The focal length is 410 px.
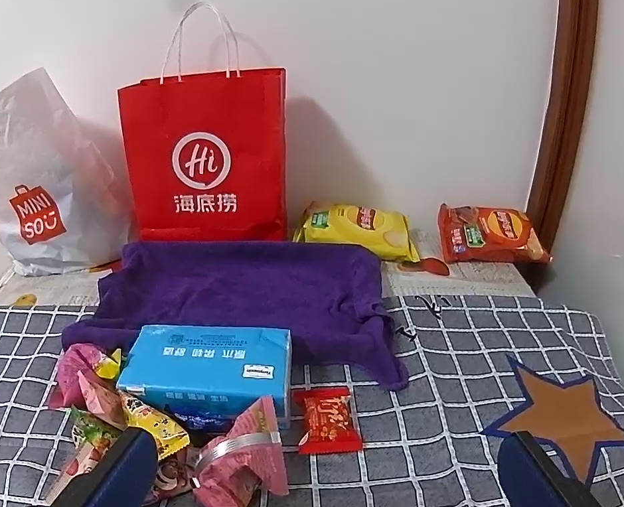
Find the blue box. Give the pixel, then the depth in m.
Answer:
(206, 372), 0.337 m

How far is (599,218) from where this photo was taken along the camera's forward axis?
54.6 centimetres

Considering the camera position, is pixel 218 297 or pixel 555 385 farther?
pixel 218 297

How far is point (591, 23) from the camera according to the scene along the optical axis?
0.49 metres

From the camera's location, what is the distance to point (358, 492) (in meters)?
0.29

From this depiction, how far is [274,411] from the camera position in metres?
0.32

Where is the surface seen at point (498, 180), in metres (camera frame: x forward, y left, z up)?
(0.694, -0.340, 0.144)

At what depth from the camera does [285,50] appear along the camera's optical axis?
1.928 ft

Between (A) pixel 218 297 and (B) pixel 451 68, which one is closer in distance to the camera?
(A) pixel 218 297

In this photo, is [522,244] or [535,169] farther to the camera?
[535,169]

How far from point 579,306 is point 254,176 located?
573 millimetres

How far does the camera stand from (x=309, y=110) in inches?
25.13

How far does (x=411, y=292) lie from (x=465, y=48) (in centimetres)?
41.6

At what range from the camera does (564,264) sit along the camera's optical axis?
0.65 meters

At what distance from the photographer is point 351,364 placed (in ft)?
1.40

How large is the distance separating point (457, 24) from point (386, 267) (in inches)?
16.60

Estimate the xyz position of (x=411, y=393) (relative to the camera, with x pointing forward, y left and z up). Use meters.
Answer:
(0.385, -0.101, -0.140)

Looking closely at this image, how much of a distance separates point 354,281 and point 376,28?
40.0cm
